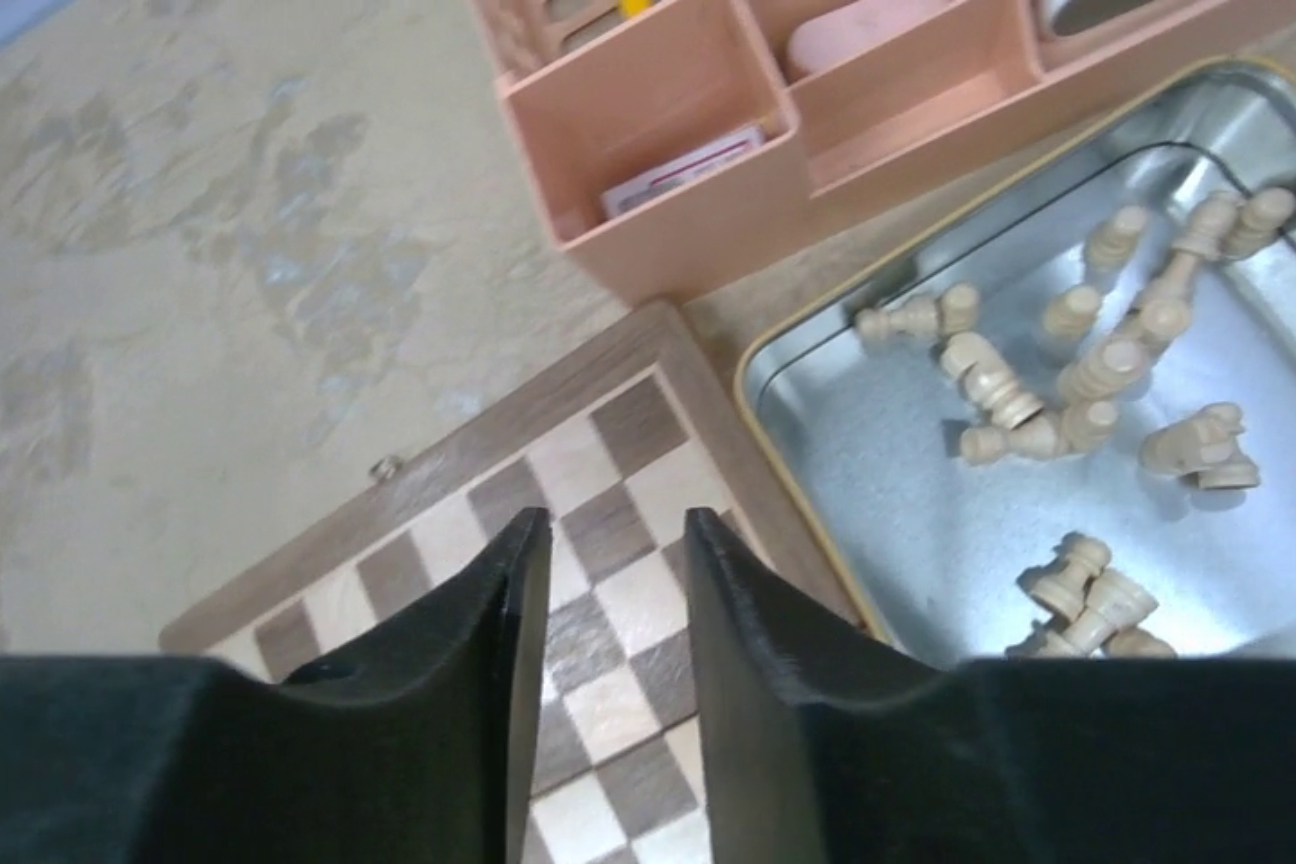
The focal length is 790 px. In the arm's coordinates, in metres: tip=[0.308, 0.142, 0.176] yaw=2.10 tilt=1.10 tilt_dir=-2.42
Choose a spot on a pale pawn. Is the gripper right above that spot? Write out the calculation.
Pale pawn: pixel (1269, 207)
Going straight down, the gripper lands at: (771, 551)
Gap right in the picture ≈ 0.161 m
Gap up in the picture ≈ 0.101 m
Picture right, in the arm's axes = (cos(yaw), sin(yaw)) = (cos(2.10), sin(2.10)) = (-0.505, 0.863)
Picture up, in the arm's axes = (-sin(yaw), cos(yaw)) = (-0.863, -0.505)
Move = gap right × picture right + gap up × picture up = 0.161 × (-0.505, 0.863) + 0.101 × (-0.863, -0.505) = (-0.168, 0.088) m
New position = tip + move = (0.308, 0.142) + (-0.168, 0.088) = (0.140, 0.230) m
Distance to move = √((-0.168)² + 0.088²) = 0.190 m
Lined up (within 0.02 m)? 0.190 ≥ 0.02, so no
